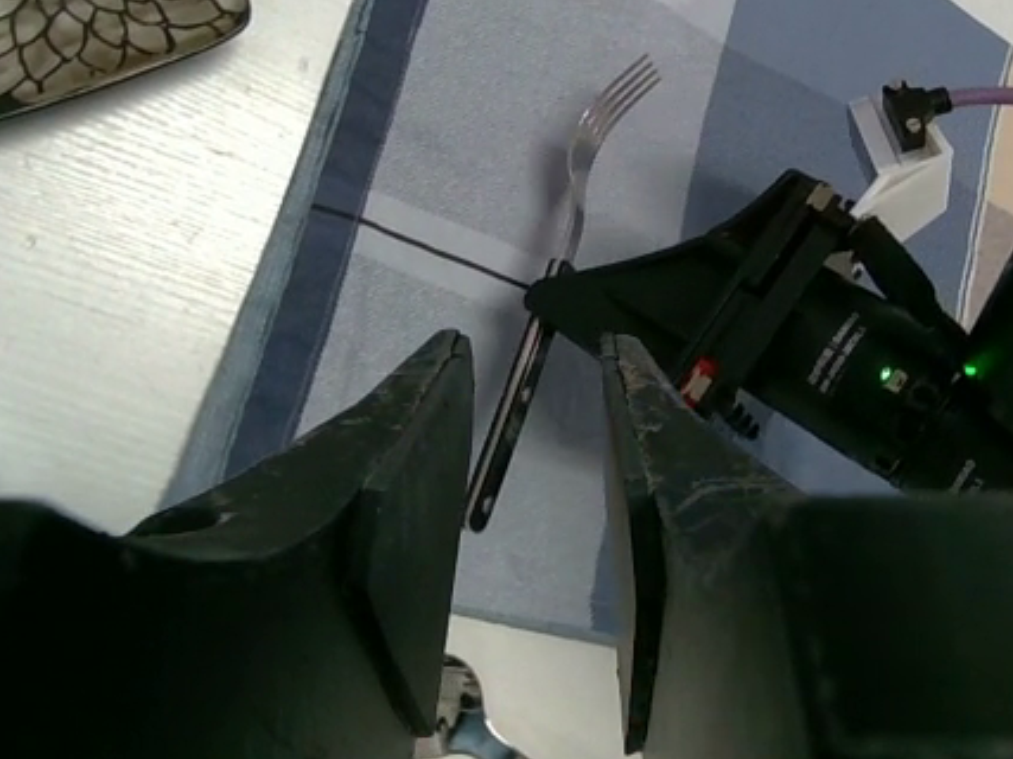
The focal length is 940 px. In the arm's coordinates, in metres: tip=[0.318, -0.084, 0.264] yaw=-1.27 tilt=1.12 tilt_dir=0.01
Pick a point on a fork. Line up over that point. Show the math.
Fork: pixel (636, 81)
Where the gripper would land: (235, 376)
Error right in the image ~ 0.179 m
Error up in the image ~ 0.146 m
Image right, in the arm's axes = (cos(yaw), sin(yaw)) = (cos(-1.27), sin(-1.27)) = (0.296, -0.955)
Image up, in the arm's axes = (-sin(yaw), cos(yaw)) = (0.955, 0.296)
Move = error right * image right + error up * image up = 0.179 * (0.296, -0.955) + 0.146 * (0.955, 0.296) = (0.192, -0.128) m
New position = tip + move = (0.318, -0.084) + (0.192, -0.128) = (0.510, -0.212) m
Distance to move = sqrt(0.192**2 + (-0.128)**2) = 0.231 m
Already lined up (within 0.02 m)? 0.231 >= 0.02, so no
